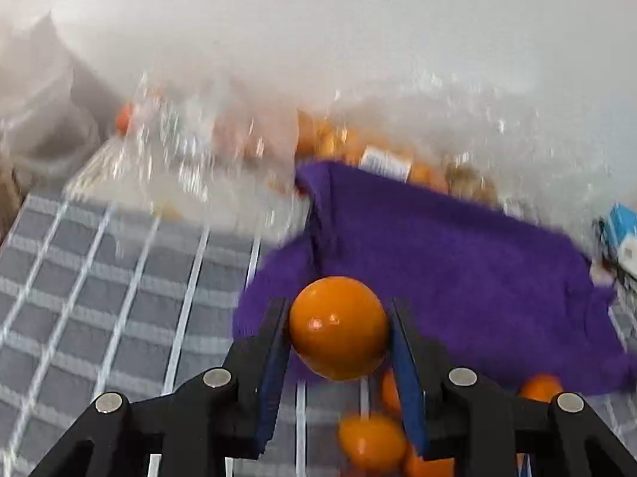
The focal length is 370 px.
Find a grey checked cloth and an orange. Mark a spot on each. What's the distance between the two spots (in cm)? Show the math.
Grey checked cloth: pixel (94, 300), depth: about 20.9 cm
Orange: pixel (336, 321), depth: about 10.1 cm
Offset across the image: about 17.1 cm
Depth offset = 20.9 - 10.1 = 10.8 cm
Distance = sqrt(offset across the image^2 + depth offset^2) = sqrt(17.1^2 + 10.8^2) = 20.2 cm
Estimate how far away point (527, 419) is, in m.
0.064
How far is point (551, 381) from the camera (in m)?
0.227
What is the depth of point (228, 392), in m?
0.072
